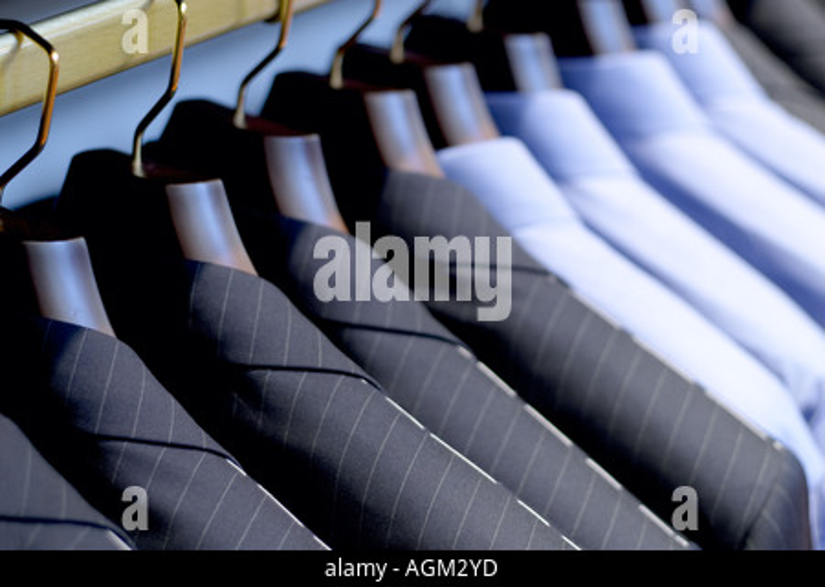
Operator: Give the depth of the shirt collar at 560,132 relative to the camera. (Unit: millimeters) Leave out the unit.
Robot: 1116
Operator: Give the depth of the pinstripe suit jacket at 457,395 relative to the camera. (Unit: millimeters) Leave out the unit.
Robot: 925
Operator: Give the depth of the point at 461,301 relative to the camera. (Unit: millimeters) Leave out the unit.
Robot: 989
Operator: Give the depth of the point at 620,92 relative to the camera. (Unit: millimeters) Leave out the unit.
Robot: 1178
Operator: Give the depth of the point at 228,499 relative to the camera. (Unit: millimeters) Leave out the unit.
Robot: 812
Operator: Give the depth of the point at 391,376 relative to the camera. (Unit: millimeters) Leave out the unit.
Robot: 923
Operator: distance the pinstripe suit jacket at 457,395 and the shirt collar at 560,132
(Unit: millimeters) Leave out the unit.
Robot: 262
